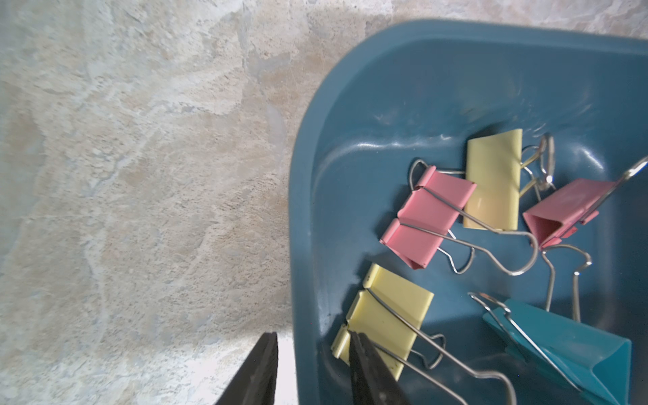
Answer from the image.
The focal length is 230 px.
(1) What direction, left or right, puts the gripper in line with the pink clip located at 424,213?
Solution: Right
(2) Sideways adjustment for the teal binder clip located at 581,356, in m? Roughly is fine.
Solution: 0.13 m right
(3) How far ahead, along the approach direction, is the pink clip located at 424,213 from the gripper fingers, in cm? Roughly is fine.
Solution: 5 cm
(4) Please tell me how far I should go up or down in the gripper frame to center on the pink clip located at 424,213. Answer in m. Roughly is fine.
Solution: 0.03 m up
